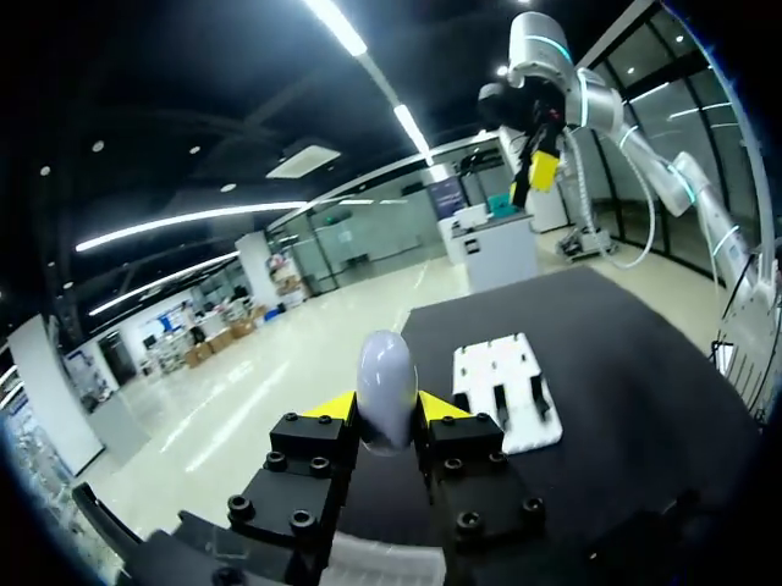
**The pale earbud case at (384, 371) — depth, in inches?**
Roughly 4.0in

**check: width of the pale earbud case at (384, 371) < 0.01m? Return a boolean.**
False

